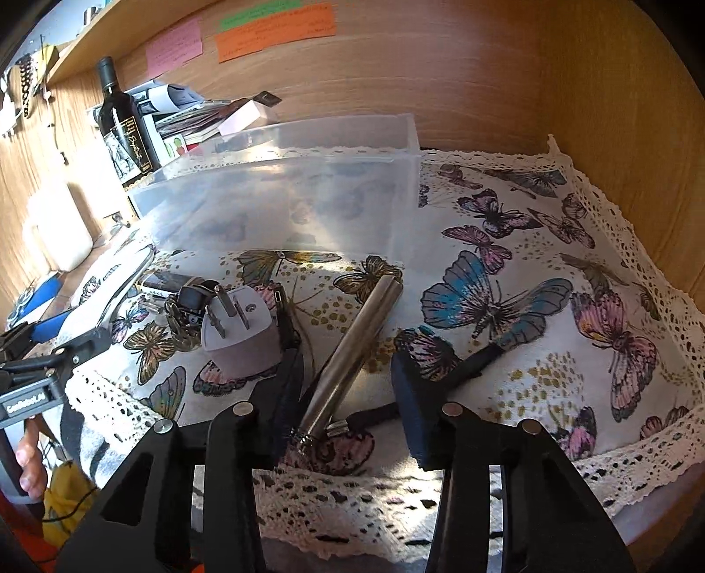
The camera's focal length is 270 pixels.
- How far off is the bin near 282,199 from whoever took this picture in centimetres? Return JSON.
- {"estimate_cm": 17}
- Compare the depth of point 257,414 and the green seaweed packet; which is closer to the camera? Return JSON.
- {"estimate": null}
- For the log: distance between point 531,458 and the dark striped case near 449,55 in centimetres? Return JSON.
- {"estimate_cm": null}
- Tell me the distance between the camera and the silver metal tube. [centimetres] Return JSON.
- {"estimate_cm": 12}
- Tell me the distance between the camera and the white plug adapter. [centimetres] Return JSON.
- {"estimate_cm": 11}
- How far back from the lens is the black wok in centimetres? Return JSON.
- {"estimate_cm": null}
